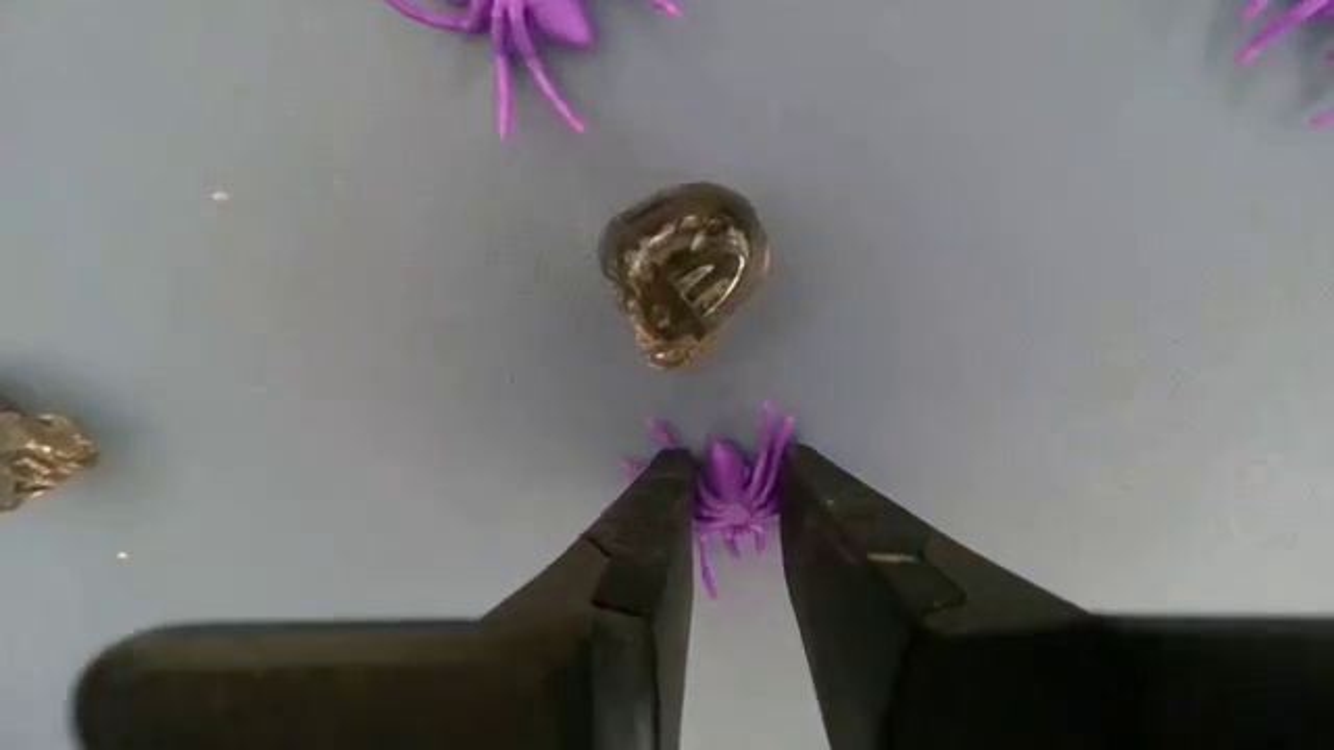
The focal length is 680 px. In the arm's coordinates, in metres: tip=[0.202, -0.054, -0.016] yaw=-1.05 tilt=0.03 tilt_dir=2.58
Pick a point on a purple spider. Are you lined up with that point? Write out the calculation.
Purple spider: at (730, 463)
Spot straight below the gripper: (727, 490)
Gap right in the picture ≈ 0.000 m
Gap up in the picture ≈ 0.009 m
Picture right, in the arm's axes = (cos(yaw), sin(yaw)) = (cos(-1.05), sin(-1.05)) = (0.498, -0.867)
Picture up, in the arm's axes = (-sin(yaw), cos(yaw)) = (0.867, 0.498)
Move = gap right × picture right + gap up × picture up = 0.000 × (0.498, -0.867) + 0.009 × (0.867, 0.498) = (0.008, 0.004) m
Target = tip + move = (0.202, -0.054) + (0.008, 0.004) = (0.210, -0.050) m
Distance to move = √(0.008² + 0.004²) = 0.009 m
Lined up (within 0.02 m)? 0.009 < 0.02, so yes
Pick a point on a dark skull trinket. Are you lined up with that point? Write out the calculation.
Dark skull trinket: at (686, 267)
Spot straight below the gripper: (727, 490)
Gap right in the picture ≈ -0.007 m
Gap up in the picture ≈ 0.040 m
Picture right, in the arm's axes = (cos(yaw), sin(yaw)) = (cos(-1.05), sin(-1.05)) = (0.498, -0.867)
Picture up, in the arm's axes = (-sin(yaw), cos(yaw)) = (0.867, 0.498)
Move = gap right × picture right + gap up × picture up = -0.007 × (0.498, -0.867) + 0.040 × (0.867, 0.498) = (0.031, 0.026) m
Target = tip + move = (0.202, -0.054) + (0.031, 0.026) = (0.233, -0.028) m
Distance to move = √(0.031² + 0.026²) = 0.040 m
Lined up (within 0.02 m)? 0.040 ≥ 0.02, so no
